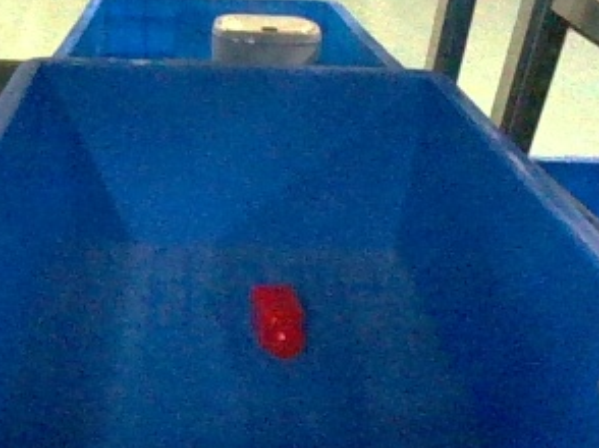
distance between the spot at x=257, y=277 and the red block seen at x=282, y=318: 4.3 inches.
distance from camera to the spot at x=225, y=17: 39.9 inches.
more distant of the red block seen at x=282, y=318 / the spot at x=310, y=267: The spot at x=310, y=267.
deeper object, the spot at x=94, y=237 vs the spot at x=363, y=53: The spot at x=363, y=53.
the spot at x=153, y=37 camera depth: 42.2 inches.
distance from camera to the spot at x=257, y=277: 27.8 inches.
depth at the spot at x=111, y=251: 28.0 inches.
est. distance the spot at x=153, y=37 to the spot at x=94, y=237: 17.5 inches.
